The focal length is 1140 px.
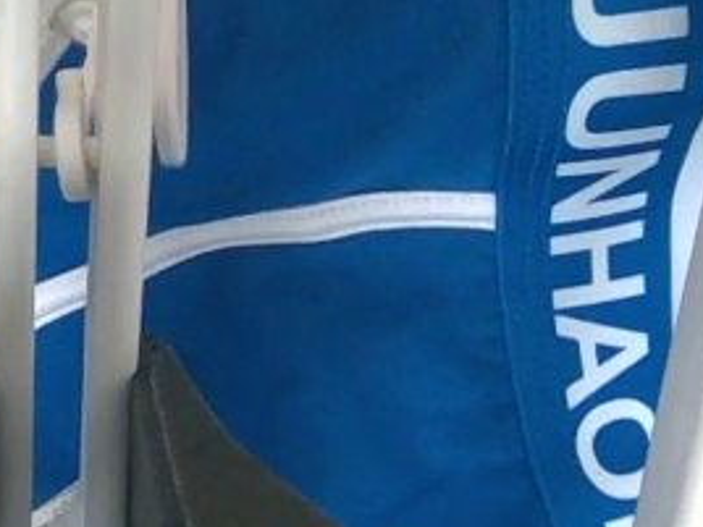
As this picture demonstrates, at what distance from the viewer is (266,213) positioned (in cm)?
22.6

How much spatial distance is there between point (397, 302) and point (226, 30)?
2.59 inches

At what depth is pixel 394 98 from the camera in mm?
222

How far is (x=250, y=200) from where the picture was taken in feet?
0.735

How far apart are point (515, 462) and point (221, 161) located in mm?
90

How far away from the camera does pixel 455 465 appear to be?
0.821ft

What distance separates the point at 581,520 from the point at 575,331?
0.135 ft

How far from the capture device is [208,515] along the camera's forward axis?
8.8cm

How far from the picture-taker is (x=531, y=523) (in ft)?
0.835

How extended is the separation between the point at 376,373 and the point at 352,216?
3.4cm

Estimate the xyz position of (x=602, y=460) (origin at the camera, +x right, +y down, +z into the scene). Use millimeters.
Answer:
(47, 39, 246)

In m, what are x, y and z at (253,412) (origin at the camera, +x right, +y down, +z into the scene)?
(-0.022, 0.030, 0.237)

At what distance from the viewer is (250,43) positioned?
21.2cm

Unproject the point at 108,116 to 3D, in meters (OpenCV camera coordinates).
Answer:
(-0.026, -0.016, 0.119)

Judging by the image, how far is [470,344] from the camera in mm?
242

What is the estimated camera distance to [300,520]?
0.292 feet
